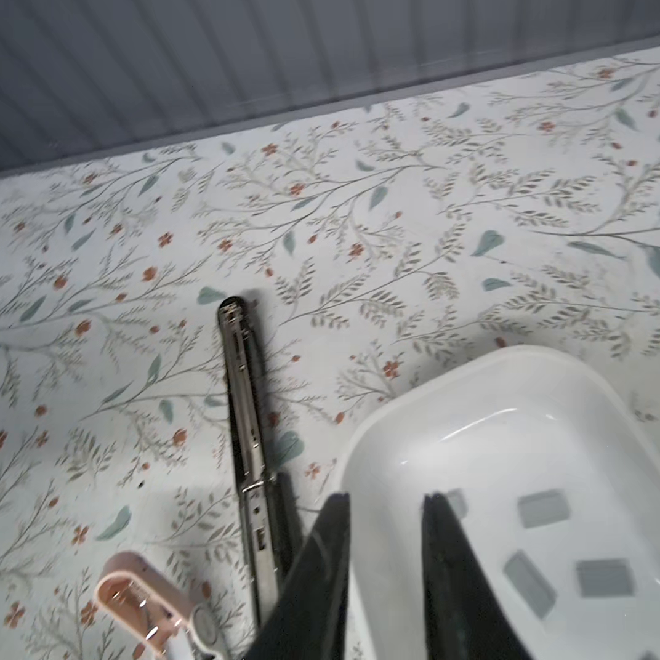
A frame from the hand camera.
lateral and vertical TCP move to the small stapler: left 5.7 in / down 6.6 in
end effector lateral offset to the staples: right 3.8 in
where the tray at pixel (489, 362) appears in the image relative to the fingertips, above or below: above
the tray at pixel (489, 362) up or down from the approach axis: down
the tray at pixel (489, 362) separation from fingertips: 6.3 in
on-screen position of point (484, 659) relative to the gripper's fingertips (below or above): below
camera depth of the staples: 9.9 in
